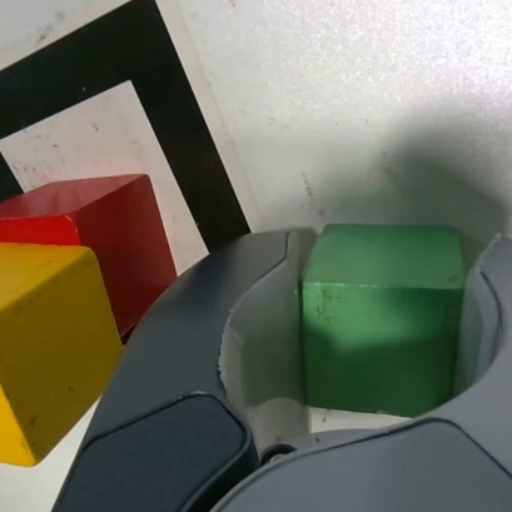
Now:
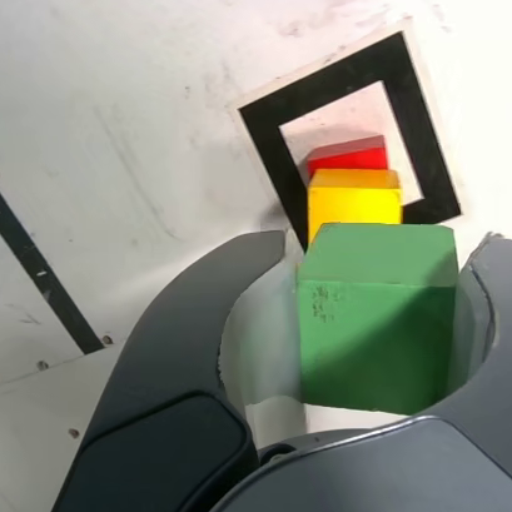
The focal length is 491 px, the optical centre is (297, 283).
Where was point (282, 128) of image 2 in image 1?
[0, 145]
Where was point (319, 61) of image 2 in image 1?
[31, 39]
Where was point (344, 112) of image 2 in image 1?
[84, 129]
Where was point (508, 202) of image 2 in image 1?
hidden
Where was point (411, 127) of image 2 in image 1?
[189, 164]
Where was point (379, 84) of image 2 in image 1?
[129, 86]
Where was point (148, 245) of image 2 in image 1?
out of view
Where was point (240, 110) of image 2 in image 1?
out of view
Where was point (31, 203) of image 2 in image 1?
out of view
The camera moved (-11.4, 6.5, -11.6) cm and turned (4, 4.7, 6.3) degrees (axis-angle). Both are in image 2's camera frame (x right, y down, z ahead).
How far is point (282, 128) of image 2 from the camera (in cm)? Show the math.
In image 1: (0, 145)
Lens distortion: small
Without the rotation = (0, 145) rotated by (-4, -4.7, -6.3) degrees = (-65, 211)
Disparity in x = -65 − 282 = -347 px
Pixels from centre = -65 − 297 = -362 px
Depth = (focal length × move right − pixels from centre × move ahead) / disparity = (491 × (-11.4) − (-362) × (-11.6)) / (-347) = (-5597.4 − 4199.2) / (-347) = -9796.6 / (-347) = 28.2 cm
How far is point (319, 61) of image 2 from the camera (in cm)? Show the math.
In image 1: (31, 39)
Lens distortion: small
Without the rotation = (31, 39) rotated by (-4, -4.7, -6.3) degrees = (-39, 102)
Disparity in x = -39 − 319 = -358 px
Pixels from centre = -39 − 297 = -336 px
Depth = (focal length × move right − pixels from centre × move ahead) / disparity = (491 × (-11.4) − (-336) × (-11.6)) / (-358) = (-5597.4 − 3897.6) / (-358) = -9495 / (-358) = 26.5 cm
